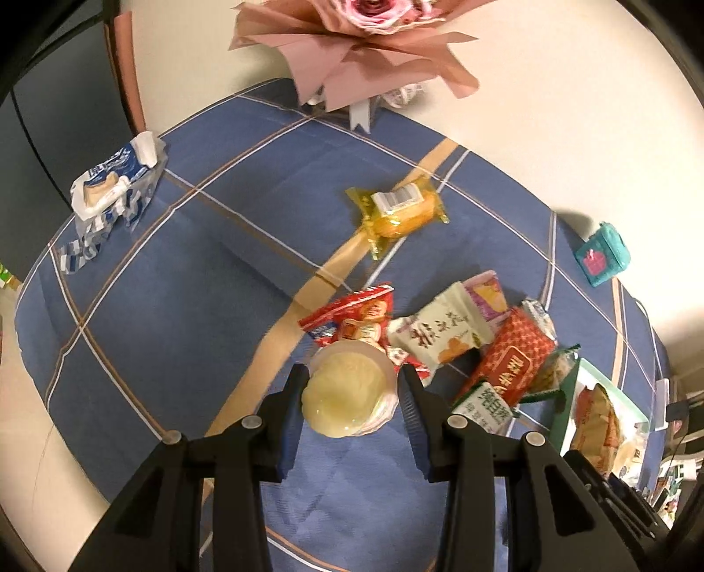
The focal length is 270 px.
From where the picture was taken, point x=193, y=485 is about 5.4cm away.
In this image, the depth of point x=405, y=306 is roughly 24.7cm.
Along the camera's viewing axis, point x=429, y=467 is 6.2cm out.
